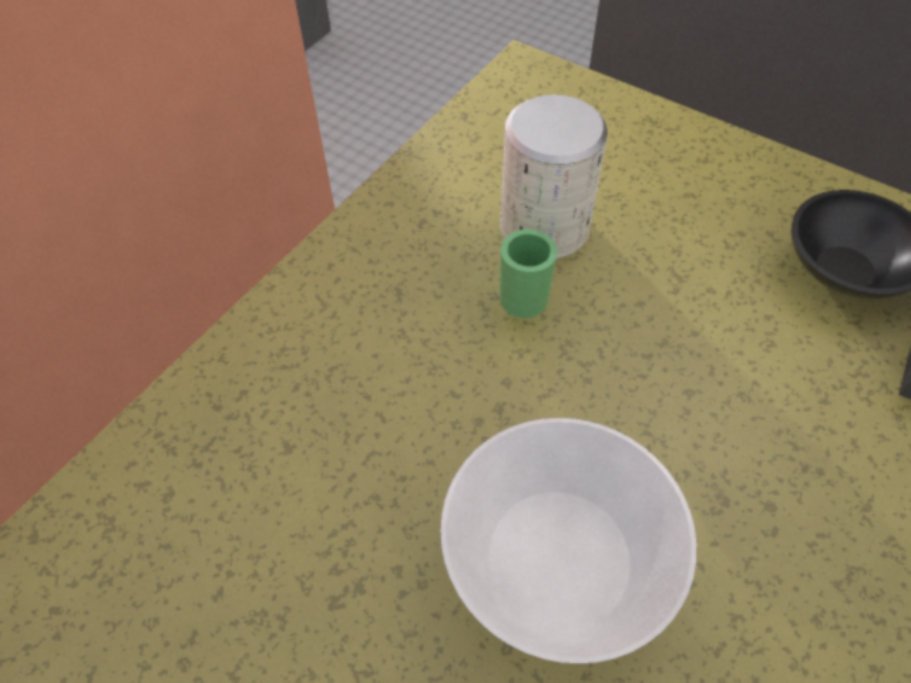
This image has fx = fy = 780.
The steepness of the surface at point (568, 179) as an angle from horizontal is 90°.
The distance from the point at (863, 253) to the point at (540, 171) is 0.283 metres.
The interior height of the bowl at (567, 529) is 0.047 metres.
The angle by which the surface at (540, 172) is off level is 90°.
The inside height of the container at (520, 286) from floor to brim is 0.054 metres.
